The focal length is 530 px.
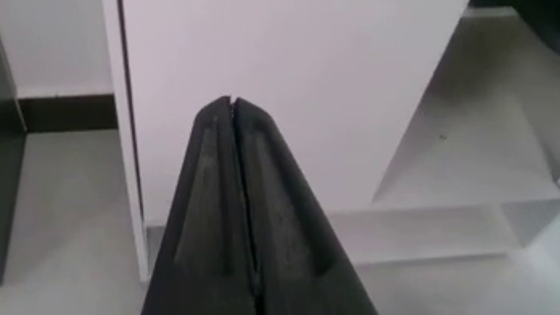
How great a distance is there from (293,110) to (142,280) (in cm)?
30.5

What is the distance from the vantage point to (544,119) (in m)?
0.641

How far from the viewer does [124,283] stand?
617mm

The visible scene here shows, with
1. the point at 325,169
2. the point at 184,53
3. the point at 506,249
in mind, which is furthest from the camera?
the point at 506,249

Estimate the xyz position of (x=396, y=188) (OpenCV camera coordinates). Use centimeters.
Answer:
(12.1, 3.3, 59.3)

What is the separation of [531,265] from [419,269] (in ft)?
0.472

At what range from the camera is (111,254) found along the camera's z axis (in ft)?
2.095

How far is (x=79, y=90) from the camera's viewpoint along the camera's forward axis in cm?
71.0

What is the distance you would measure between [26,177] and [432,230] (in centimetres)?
54.2

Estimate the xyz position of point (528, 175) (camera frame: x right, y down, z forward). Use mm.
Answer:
(267, 19, 628)

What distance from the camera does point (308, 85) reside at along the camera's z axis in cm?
42.3

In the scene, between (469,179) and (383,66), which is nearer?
(383,66)

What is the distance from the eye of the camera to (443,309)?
2.213 ft

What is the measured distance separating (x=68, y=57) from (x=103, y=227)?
0.232 m

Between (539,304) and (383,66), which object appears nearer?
(383,66)

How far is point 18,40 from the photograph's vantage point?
627 millimetres

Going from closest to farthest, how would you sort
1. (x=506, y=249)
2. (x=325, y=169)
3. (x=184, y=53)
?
(x=184, y=53) < (x=325, y=169) < (x=506, y=249)

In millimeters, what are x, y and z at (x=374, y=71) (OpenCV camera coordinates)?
(71, -68, 426)

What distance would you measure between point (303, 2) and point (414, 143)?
0.318 meters

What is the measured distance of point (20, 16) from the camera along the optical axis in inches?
23.66

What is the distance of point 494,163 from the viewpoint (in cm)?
63.2

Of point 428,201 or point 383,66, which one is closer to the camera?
point 383,66
